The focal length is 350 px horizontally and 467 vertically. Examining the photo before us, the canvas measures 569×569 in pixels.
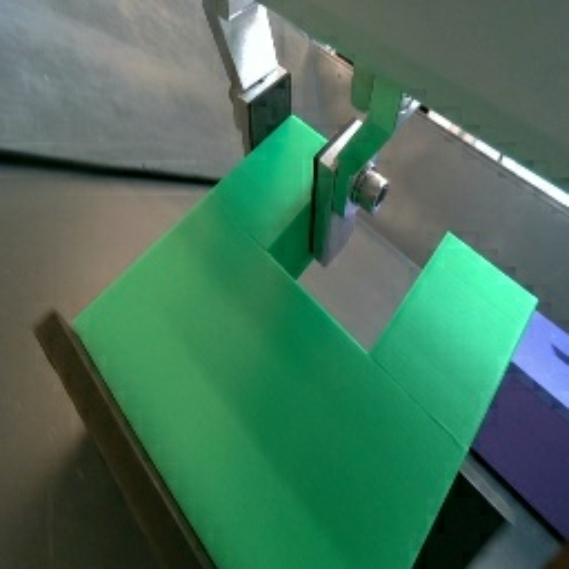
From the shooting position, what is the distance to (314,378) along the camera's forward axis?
0.314ft

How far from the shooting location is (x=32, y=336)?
0.135 m

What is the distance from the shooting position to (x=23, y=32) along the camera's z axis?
216 millimetres

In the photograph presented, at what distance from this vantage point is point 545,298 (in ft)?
1.464

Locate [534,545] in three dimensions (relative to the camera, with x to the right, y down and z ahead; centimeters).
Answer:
(14.0, 10.7, 18.9)

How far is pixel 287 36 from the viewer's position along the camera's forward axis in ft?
1.688

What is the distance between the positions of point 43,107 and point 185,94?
0.132 meters

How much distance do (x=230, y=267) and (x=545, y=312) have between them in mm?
497

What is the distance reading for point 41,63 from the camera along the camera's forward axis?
0.222m

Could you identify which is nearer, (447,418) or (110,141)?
(447,418)

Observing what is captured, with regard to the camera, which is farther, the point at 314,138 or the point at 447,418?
the point at 314,138

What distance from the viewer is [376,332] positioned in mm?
289

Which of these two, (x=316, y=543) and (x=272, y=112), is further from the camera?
(x=272, y=112)

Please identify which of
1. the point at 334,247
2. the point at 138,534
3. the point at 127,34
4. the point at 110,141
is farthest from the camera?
the point at 127,34

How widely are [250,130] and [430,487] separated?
10.7 cm

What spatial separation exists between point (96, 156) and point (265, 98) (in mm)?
168

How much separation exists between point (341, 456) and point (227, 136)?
32.5cm

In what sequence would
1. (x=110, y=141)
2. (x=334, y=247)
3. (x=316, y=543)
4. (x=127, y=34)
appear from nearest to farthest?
1. (x=316, y=543)
2. (x=334, y=247)
3. (x=110, y=141)
4. (x=127, y=34)

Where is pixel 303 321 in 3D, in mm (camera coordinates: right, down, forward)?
(8, 8, 104)

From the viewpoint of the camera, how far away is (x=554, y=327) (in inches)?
14.34

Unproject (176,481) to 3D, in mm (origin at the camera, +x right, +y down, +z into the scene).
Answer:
(-25, 37, 86)

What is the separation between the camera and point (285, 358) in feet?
0.322

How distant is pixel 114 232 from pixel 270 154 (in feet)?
0.410
